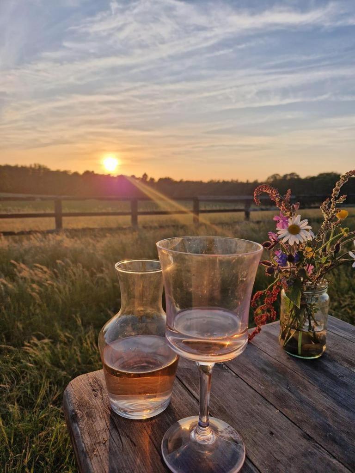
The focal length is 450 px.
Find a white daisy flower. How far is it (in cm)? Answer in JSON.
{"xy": [296, 231], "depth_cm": 58.1}
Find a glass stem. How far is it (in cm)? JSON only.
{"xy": [203, 417], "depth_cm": 45.9}
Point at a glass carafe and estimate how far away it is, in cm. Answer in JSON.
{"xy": [138, 343], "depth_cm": 50.8}
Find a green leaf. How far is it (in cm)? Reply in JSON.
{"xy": [295, 292], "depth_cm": 58.0}
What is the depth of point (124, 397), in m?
0.490
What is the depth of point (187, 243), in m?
0.477
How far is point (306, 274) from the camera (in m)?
0.585
